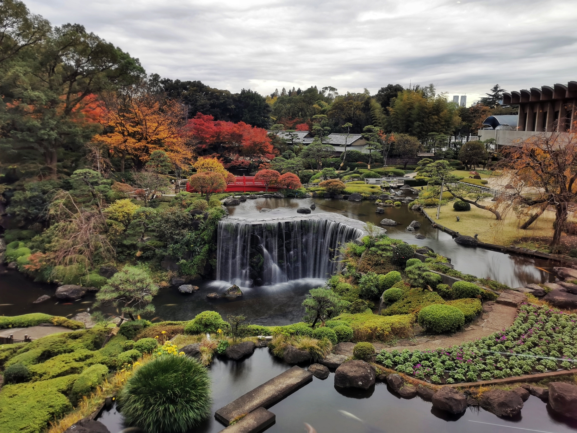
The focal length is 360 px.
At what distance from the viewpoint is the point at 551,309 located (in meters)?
11.8

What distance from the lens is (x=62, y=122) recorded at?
80.0 feet

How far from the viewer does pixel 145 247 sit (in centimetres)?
2134

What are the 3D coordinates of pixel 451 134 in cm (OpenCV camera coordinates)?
(2423, -1215, 5288)

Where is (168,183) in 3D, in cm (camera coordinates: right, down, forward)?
(-830, -228, 2453)

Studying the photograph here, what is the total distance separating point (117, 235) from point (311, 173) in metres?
22.3

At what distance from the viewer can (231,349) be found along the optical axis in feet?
34.7

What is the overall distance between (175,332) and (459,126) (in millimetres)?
55731

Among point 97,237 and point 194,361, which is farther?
point 97,237

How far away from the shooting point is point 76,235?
61.3 feet

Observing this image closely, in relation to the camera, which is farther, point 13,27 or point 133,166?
point 133,166

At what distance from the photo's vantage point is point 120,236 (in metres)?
21.3

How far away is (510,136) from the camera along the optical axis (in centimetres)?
3947

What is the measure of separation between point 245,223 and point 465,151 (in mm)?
32010

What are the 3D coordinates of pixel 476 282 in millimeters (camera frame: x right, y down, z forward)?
(7445, 2611, 14086)

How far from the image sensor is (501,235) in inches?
846

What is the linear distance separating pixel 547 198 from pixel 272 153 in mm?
28764

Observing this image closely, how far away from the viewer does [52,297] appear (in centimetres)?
1855

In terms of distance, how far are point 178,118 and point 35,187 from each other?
1380 centimetres

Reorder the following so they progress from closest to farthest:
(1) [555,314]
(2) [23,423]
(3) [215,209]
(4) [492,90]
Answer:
(2) [23,423] → (1) [555,314] → (3) [215,209] → (4) [492,90]

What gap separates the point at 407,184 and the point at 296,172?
12554 millimetres

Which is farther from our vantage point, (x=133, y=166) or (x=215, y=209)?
(x=133, y=166)

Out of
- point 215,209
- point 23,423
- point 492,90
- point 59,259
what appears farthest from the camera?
point 492,90
